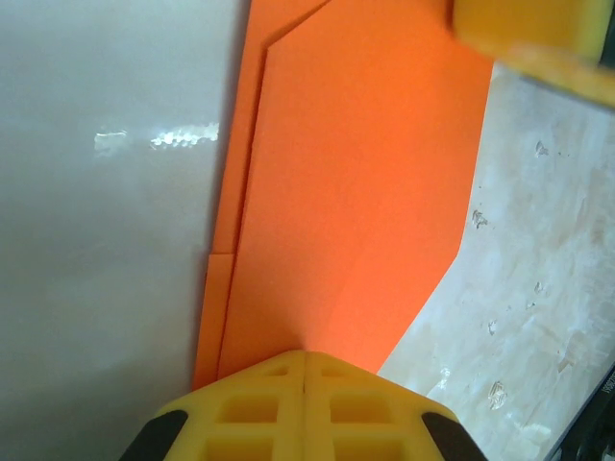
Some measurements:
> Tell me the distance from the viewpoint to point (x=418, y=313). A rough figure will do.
around 123 mm
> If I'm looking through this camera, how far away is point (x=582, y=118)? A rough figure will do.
around 181 mm
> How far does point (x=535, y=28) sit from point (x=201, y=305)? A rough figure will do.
around 93 mm
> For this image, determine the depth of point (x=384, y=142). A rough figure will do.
around 95 mm
